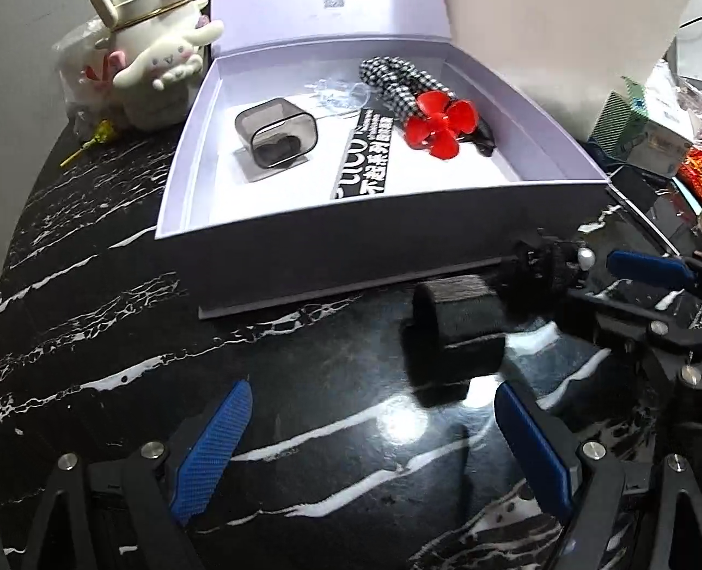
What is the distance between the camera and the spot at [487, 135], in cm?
22.4 cm
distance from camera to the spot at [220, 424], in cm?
8.9 cm
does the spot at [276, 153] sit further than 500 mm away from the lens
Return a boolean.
False
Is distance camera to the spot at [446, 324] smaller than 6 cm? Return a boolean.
False
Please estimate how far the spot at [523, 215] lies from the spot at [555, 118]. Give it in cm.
20.7 cm
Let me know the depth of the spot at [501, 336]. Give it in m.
0.112 m
